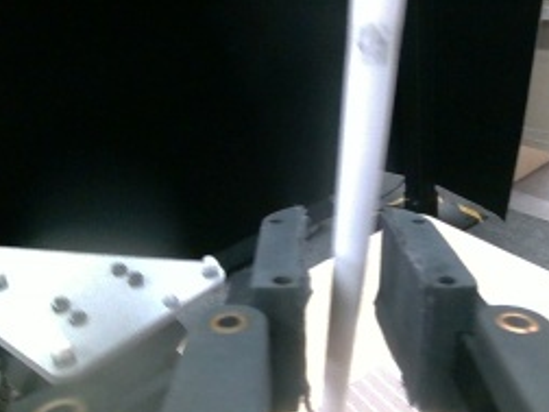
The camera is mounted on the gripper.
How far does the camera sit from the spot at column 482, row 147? Close to 141.8 cm.
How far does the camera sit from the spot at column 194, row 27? Close to 123.6 cm.
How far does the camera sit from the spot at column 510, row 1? Close to 116.6 cm.
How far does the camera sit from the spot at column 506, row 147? Close to 134.6 cm.
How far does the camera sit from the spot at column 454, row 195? Close to 173.1 cm.
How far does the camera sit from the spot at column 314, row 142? Close to 160.4 cm.
